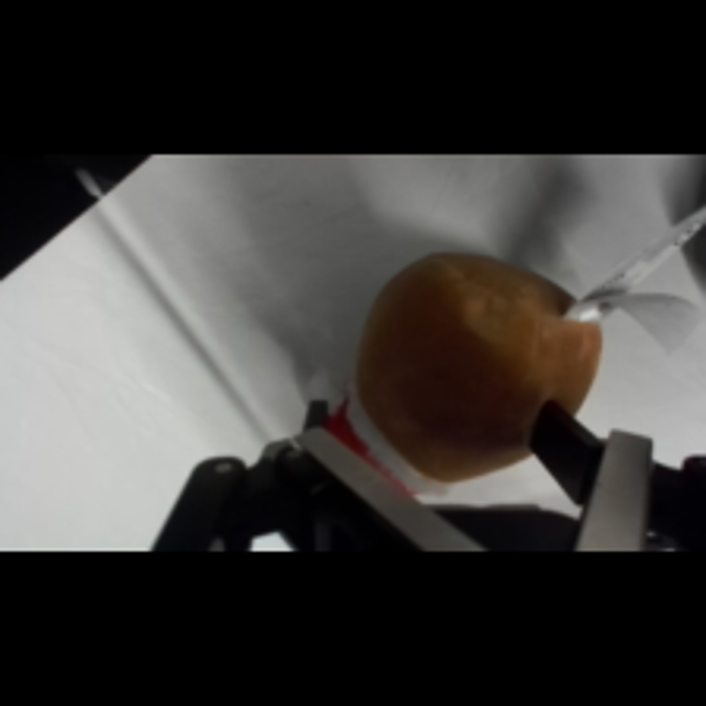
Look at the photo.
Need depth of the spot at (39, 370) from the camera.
8.5 inches
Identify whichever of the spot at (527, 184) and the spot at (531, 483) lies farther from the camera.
The spot at (531, 483)
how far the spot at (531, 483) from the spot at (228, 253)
8.5 inches
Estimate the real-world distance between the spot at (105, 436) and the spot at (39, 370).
2.0 inches
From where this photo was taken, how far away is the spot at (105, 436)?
8.9 inches
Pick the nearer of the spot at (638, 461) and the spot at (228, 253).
The spot at (638, 461)
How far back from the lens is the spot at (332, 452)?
4.0 inches
